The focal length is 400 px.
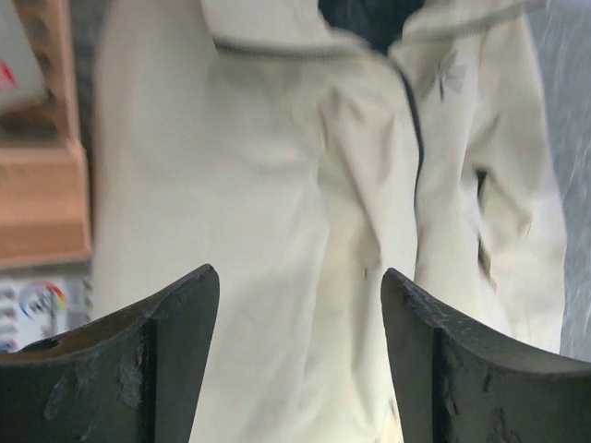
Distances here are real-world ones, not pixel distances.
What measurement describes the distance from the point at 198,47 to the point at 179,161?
0.278ft

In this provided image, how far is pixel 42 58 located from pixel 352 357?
35.3cm

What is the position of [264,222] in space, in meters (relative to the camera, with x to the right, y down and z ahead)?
(-0.022, 0.001, 0.300)

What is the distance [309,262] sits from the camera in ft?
1.01

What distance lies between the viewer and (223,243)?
0.29 metres

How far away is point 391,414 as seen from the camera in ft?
1.43

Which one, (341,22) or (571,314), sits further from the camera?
(571,314)

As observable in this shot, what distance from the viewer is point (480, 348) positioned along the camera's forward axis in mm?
72

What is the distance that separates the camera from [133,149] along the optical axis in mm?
268

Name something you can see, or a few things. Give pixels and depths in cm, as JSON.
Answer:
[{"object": "zipper", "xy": [418, 131], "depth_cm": 37.8}]

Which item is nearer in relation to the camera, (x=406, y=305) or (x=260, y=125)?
(x=406, y=305)

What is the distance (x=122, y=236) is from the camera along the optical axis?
0.27 meters

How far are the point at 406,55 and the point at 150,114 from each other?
264 millimetres

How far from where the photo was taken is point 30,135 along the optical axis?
25.5 cm

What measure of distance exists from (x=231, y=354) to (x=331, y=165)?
6.91 inches

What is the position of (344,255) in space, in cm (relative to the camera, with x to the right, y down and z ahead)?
(4.7, 3.1, 37.1)

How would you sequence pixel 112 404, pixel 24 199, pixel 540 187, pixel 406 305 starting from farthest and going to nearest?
pixel 540 187
pixel 24 199
pixel 406 305
pixel 112 404

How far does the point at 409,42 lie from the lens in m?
0.40
